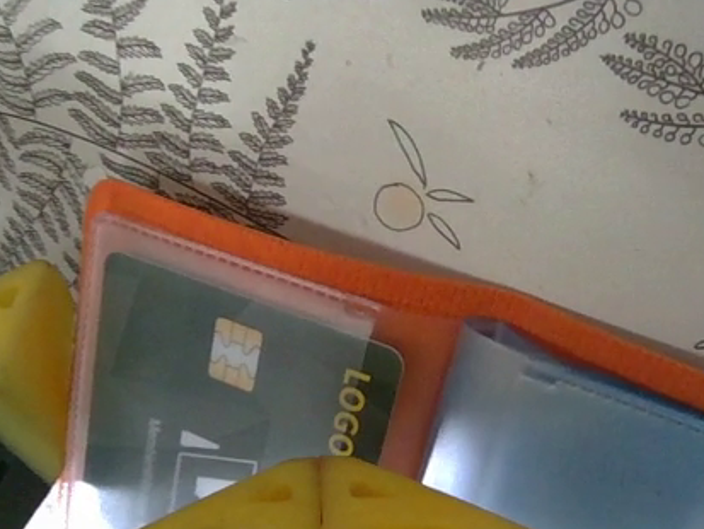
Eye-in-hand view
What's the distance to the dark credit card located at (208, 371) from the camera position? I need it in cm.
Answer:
Maybe 10.6 cm.
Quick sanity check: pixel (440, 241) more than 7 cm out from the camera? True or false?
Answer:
true
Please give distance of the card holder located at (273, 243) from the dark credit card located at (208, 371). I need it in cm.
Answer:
My estimate is 2.3 cm.
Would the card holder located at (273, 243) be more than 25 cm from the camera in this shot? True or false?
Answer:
false
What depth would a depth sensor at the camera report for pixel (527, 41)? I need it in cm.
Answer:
Approximately 9.4 cm.
